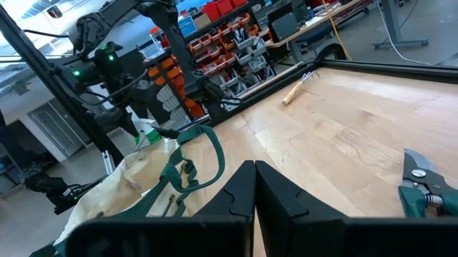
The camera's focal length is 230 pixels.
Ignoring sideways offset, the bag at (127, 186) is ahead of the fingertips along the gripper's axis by 208 millimetres.
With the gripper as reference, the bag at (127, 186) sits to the left.
